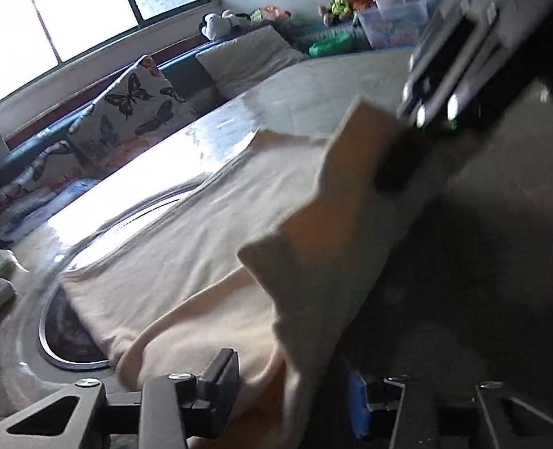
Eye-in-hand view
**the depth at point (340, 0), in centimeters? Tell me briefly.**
Roughly 234.5 centimeters from the viewpoint.

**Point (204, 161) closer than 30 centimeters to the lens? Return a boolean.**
false

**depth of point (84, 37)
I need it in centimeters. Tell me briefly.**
Roughly 263.8 centimeters from the viewpoint.

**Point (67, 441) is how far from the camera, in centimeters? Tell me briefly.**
Roughly 6.3 centimeters.

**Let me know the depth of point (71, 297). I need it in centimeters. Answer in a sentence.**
It's roughly 33.4 centimeters from the lens.

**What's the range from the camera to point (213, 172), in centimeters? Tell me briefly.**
48.0 centimeters.

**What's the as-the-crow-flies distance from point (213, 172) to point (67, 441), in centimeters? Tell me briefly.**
Estimated: 43.0 centimeters.

